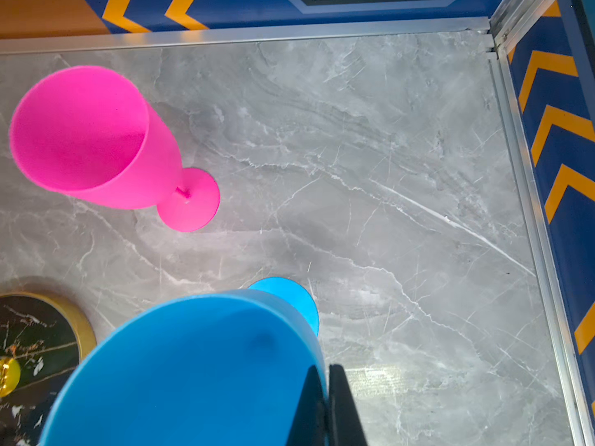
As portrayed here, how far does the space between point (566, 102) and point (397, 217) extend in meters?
0.26

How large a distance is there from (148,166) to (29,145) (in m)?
0.07

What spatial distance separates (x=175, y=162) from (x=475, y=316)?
351 mm

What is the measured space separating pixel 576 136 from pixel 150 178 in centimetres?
47.4

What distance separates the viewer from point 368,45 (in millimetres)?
380

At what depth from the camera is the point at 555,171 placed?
1.137 ft

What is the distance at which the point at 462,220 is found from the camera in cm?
32.9

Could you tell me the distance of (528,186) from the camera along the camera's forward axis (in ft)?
1.21

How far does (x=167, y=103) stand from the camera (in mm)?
381

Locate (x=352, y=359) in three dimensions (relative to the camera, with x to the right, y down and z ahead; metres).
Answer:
(0.064, 0.145, 0.311)

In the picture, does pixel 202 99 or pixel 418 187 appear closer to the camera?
pixel 418 187

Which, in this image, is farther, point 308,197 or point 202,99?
point 202,99

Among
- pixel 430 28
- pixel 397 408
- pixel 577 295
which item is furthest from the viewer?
pixel 430 28

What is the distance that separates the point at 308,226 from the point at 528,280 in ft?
0.91

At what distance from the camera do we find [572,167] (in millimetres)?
323

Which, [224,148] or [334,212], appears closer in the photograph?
[334,212]

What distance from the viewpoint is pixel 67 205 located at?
1.196 feet

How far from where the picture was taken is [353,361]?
310 mm

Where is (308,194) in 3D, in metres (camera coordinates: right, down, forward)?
(0.015, -0.034, 0.347)

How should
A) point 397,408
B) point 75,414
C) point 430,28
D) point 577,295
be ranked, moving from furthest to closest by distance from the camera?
point 430,28 → point 577,295 → point 397,408 → point 75,414

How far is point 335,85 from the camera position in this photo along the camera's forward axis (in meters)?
0.37

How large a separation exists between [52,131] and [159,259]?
0.17 metres

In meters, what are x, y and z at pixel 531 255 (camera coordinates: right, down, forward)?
(0.292, 0.039, 0.317)
